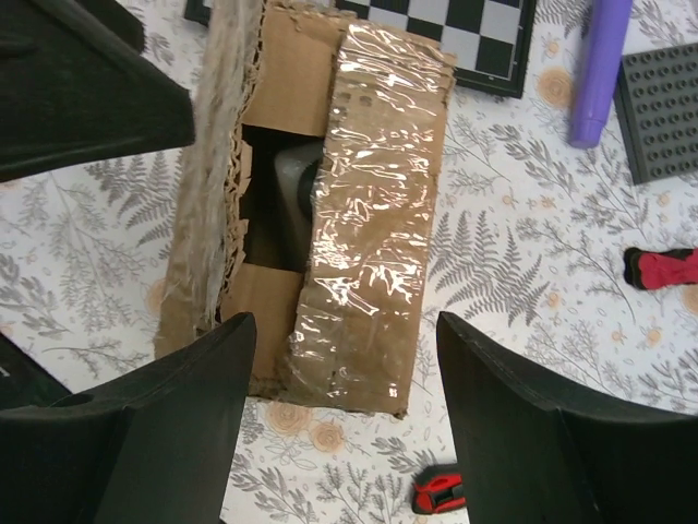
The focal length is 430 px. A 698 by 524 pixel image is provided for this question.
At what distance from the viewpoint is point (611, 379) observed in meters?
0.426

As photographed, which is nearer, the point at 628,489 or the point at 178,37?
the point at 628,489

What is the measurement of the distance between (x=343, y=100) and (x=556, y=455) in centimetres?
15.4

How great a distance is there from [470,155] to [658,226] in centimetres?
21.3

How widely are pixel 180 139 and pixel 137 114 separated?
0.011 metres

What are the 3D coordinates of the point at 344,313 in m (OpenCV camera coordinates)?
(-0.002, 0.019, 0.178)

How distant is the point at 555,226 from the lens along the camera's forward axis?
0.425 metres

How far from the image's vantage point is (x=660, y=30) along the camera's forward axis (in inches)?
17.63

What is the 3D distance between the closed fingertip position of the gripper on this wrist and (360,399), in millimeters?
46

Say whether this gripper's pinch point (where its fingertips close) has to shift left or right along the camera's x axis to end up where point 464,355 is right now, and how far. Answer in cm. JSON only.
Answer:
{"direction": "right", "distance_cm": 3.2}

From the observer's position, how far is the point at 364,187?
180 mm

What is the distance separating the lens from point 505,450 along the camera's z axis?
0.279 ft

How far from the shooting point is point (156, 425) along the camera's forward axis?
0.245 ft

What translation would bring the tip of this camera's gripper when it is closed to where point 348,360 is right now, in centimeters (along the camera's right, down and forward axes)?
(0.1, 2.0, 2.8)

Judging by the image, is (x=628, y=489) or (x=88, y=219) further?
(x=88, y=219)

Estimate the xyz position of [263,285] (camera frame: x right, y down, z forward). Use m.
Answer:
(-0.037, 0.008, 0.186)

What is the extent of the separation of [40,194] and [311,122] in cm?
31.2

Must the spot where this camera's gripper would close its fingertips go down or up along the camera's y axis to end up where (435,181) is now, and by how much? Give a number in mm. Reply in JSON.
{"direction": "up", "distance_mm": 56}

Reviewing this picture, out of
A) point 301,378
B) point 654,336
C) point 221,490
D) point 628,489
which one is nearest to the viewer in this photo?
point 628,489

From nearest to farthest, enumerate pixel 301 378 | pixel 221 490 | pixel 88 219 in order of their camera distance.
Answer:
pixel 221 490, pixel 301 378, pixel 88 219

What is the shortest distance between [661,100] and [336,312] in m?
0.438

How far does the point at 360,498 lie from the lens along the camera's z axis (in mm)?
392

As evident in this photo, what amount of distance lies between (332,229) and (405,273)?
0.036 meters

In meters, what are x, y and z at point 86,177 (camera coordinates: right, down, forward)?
(-0.232, -0.079, 0.375)

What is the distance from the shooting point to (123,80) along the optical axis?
0.091 meters

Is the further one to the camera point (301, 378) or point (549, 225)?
point (549, 225)

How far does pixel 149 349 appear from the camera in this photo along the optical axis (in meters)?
0.376
